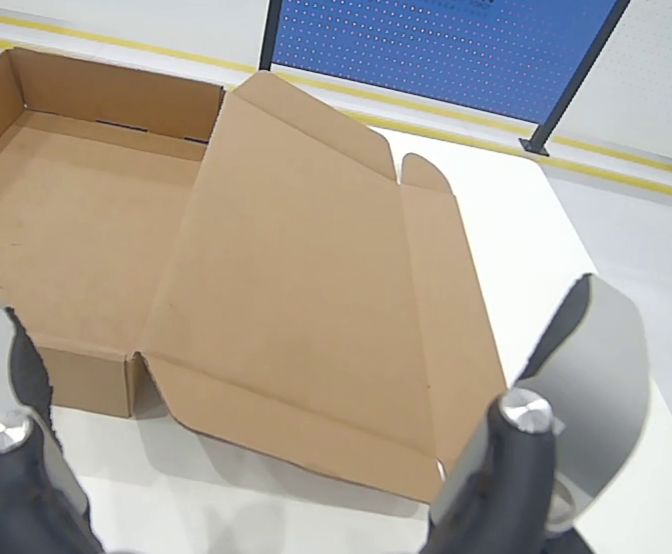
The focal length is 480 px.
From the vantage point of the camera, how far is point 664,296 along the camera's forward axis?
1.93 m

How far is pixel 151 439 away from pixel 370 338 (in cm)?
16.5

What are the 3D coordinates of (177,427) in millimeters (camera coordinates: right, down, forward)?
(-97, 94, 286)

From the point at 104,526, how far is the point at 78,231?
0.23 meters

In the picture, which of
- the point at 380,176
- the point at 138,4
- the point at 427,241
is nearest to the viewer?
the point at 427,241

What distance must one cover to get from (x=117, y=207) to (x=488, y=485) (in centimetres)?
39.5

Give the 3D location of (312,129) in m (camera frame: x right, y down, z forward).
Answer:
(-0.023, -0.150, 0.493)

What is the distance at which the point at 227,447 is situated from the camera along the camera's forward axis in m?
0.29

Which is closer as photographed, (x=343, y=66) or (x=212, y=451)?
(x=212, y=451)

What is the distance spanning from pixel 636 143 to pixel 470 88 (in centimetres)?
93.1

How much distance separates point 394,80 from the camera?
2416mm

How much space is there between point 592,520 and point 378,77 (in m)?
2.37

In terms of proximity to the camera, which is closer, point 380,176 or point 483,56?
point 380,176

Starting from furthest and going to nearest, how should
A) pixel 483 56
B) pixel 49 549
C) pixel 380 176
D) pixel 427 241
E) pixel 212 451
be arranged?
pixel 483 56
pixel 380 176
pixel 427 241
pixel 212 451
pixel 49 549

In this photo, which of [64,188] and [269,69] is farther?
[269,69]

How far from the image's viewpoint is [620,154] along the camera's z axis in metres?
2.70

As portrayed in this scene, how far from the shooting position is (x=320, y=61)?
234.0cm

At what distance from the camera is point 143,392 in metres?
0.29

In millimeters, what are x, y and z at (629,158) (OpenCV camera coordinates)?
(1542, -622, 2711)

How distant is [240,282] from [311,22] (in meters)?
2.23

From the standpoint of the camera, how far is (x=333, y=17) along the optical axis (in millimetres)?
2199

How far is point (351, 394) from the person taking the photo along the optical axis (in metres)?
0.31

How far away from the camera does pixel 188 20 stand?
2.18 m
